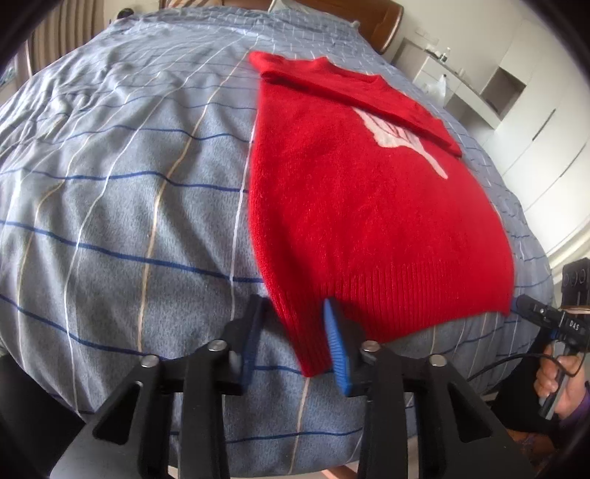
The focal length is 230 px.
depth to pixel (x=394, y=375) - 5.7 cm.
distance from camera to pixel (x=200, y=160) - 13.4 cm.
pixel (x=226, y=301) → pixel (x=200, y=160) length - 9.2 cm.
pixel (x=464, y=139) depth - 40.7 cm.
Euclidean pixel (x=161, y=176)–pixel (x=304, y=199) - 9.1 cm.
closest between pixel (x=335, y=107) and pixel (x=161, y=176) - Pixel (x=161, y=176).
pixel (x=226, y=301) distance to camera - 10.7 cm.
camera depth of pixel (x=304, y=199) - 13.7 cm.
